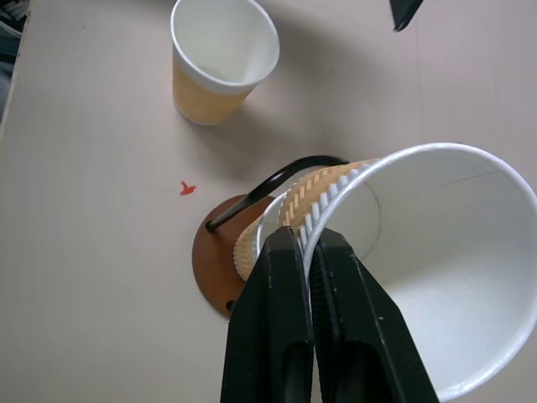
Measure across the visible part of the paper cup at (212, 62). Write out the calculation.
Real span ≈ 6.7 cm
Opposite edges: (173, 62), (276, 62)
Apparent span = 276 - 173 = 103 px
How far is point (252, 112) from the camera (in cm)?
29.9
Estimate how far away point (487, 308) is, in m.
0.097
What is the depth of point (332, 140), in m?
0.326
